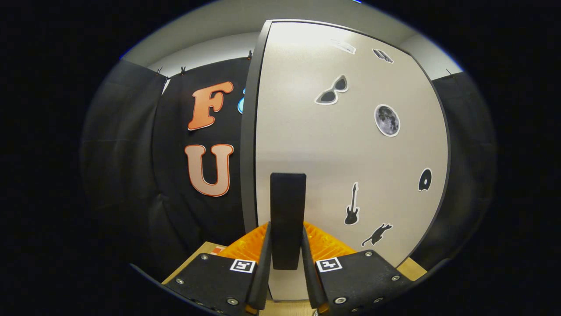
Can you measure the cabinet door near (350, 149) to point (236, 165) in inches?

Roughly 24.1 inches.

Can you measure point (194, 207) to point (198, 229) in inches?

Roughly 7.6 inches.

Can you measure point (328, 145) to point (174, 103) in inches?

Roughly 39.7 inches.

Can you measure point (198, 131) to point (198, 159) in inches?

Roughly 6.8 inches.

Looking at this photo, what's the depth of the cabinet door near (350, 149) in inches?

Roughly 5.9 inches.

what is distance of point (174, 103) to the camera
[inches]

Roughly 25.5 inches.

Is point (236, 165) more remote from the camera than point (328, 145)? Return a boolean.

True

